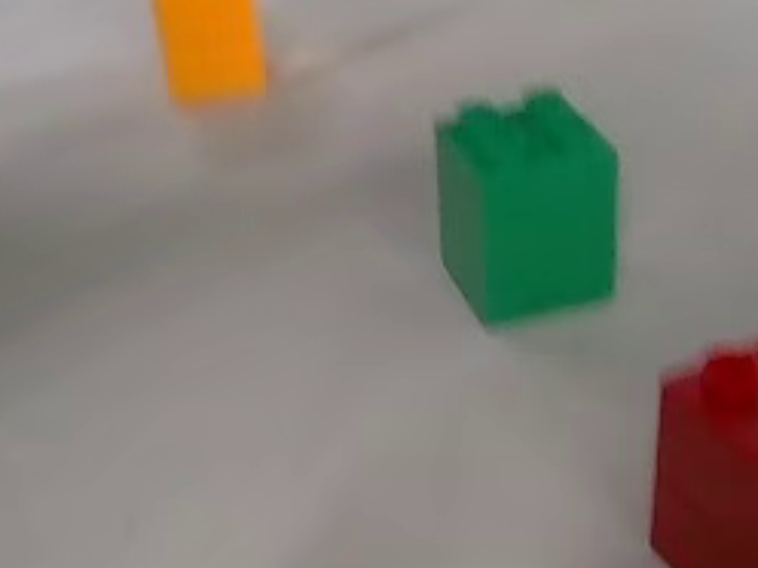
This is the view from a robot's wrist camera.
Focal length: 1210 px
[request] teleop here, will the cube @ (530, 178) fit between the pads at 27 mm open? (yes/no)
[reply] No
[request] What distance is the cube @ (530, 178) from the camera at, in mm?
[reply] 252
